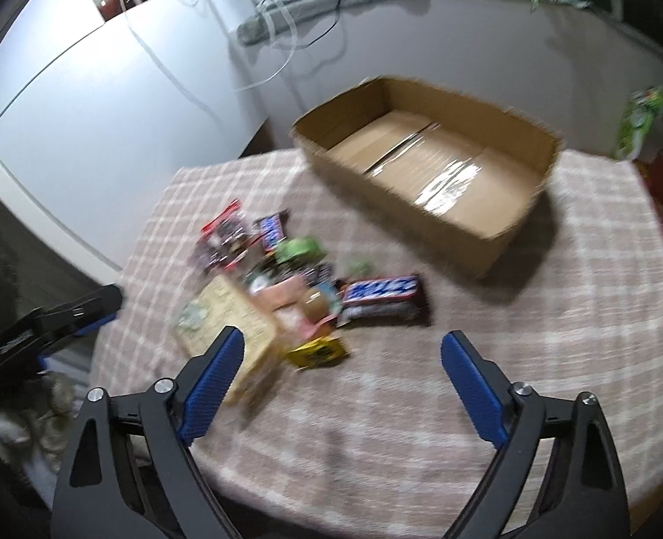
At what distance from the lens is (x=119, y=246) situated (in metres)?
0.38

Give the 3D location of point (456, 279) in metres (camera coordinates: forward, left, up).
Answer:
(0.209, -0.105, -0.009)

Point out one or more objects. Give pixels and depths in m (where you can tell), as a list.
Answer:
- cracker pack (233,302): 0.223 m
- green carton (639,121)
- yellow packet (317,353): 0.196 m

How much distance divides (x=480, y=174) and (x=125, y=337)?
0.50 metres

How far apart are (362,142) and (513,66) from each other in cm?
51.2

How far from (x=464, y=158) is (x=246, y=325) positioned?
281 mm

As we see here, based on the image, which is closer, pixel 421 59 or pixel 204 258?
pixel 204 258

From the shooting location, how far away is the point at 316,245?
0.26 m

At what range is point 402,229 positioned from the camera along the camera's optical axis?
0.811 feet

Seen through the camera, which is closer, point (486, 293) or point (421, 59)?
point (486, 293)

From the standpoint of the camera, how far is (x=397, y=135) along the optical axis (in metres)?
0.30

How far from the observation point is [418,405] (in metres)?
0.17

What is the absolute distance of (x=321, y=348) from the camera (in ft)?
0.64

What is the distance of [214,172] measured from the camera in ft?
1.32

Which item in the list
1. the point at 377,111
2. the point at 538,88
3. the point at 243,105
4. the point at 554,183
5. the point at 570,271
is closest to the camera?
the point at 570,271

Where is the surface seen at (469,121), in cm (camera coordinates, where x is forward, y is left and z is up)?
(25.2, -16.3, 17.4)

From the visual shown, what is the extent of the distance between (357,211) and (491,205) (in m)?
0.14

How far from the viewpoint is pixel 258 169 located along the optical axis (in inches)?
14.29
